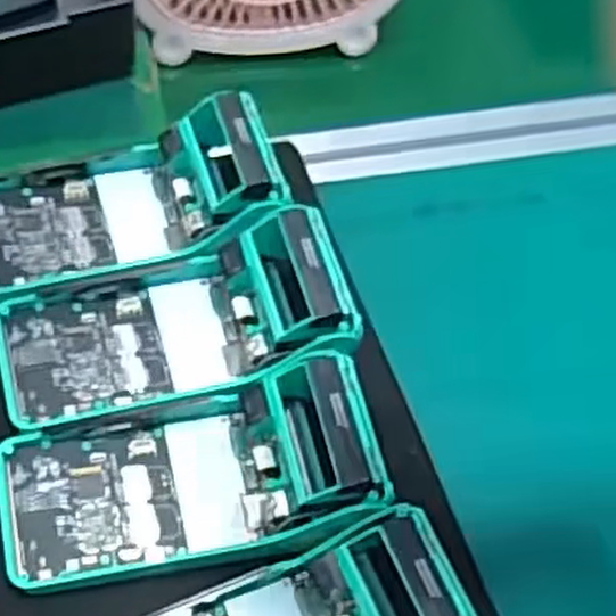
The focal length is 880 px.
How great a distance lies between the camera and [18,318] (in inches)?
17.14

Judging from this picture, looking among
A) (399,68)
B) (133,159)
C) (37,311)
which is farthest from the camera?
(399,68)

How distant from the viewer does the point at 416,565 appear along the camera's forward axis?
1.234 ft

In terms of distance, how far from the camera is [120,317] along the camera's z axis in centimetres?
44.8

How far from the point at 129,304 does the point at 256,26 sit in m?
0.23

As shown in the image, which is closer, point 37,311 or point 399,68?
point 37,311

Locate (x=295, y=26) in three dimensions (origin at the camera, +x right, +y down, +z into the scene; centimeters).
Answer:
(-1.1, -18.0, 58.4)

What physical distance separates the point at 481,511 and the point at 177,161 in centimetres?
25.7

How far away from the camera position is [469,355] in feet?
1.71

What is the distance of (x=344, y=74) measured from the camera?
1.990 feet

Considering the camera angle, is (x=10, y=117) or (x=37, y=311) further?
(x=10, y=117)

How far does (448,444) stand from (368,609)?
16.1 cm

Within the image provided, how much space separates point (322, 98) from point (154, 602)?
0.37 metres

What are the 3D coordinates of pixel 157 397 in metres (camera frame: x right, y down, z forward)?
(-0.075, 0.045, 0.429)

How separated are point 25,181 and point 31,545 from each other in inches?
8.08

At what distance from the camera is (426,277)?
528 mm

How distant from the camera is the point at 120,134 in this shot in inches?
20.88

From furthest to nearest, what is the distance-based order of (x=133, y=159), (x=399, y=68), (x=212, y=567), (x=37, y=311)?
(x=399, y=68)
(x=133, y=159)
(x=37, y=311)
(x=212, y=567)

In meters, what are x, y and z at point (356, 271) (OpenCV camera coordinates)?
(0.027, -0.021, 0.535)

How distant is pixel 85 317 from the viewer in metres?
0.45

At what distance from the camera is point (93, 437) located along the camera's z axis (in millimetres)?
415

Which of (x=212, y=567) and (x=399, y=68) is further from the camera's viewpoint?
(x=399, y=68)

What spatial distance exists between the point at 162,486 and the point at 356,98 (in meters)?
0.32
